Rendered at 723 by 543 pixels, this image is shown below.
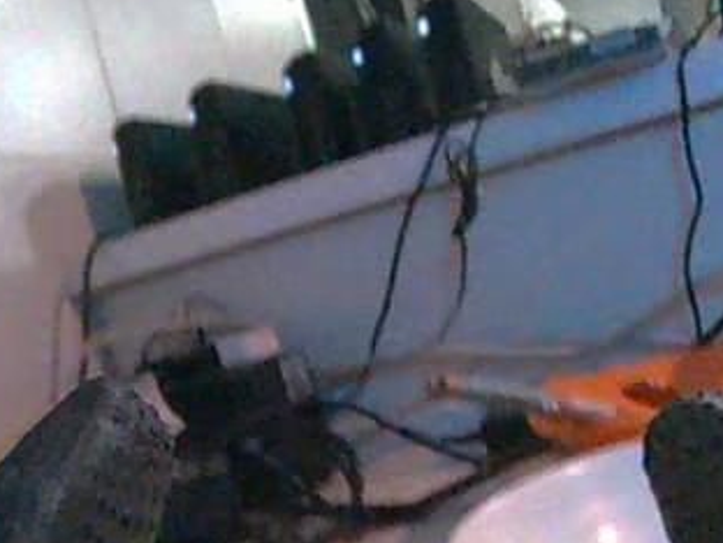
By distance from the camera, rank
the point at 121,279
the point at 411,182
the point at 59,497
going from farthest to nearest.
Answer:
the point at 121,279
the point at 411,182
the point at 59,497

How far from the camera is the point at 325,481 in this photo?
2.043ft

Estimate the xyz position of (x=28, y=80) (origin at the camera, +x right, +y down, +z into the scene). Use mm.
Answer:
(-297, -169, 852)

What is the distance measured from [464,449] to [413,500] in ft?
0.319

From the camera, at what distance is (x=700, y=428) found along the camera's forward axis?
9.6 centimetres

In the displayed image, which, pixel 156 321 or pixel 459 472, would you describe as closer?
pixel 459 472

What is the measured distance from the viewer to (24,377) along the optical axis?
739 mm

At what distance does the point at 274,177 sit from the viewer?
815 millimetres

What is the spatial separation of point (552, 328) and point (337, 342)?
6.78 inches

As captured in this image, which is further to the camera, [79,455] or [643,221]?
[643,221]

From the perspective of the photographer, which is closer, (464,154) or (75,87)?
(464,154)

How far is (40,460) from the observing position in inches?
3.16

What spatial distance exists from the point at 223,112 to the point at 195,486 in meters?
0.411

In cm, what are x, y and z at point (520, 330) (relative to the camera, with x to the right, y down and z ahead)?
(11.3, 4.3, 67.2)

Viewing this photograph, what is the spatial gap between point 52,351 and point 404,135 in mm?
339

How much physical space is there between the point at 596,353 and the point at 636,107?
0.538 feet

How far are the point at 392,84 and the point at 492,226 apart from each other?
153mm

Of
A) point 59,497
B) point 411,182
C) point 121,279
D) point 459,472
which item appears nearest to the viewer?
point 59,497

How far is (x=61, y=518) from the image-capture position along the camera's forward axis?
74 mm

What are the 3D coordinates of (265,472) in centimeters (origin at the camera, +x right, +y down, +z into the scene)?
(-6.0, 12.5, 57.5)

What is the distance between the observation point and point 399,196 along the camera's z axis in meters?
0.691

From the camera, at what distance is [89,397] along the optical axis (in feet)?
0.306

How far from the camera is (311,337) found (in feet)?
2.454
